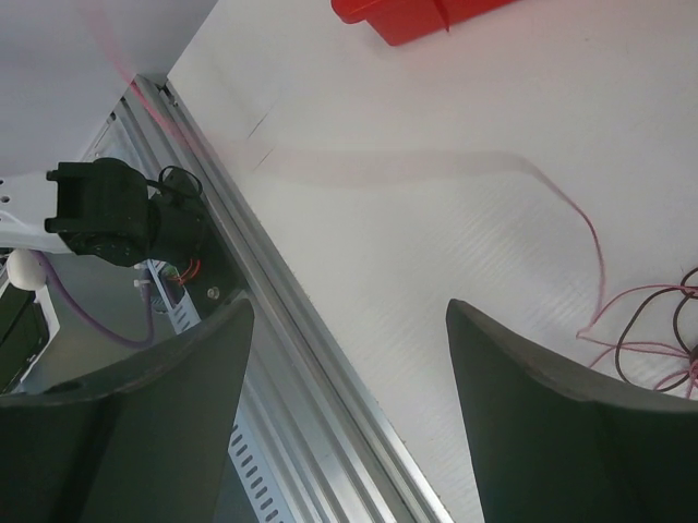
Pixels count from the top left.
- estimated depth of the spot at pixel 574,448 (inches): 2.6
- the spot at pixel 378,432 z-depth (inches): 13.5
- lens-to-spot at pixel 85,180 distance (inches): 14.4
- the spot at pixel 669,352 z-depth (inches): 10.0
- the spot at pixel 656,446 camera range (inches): 1.9
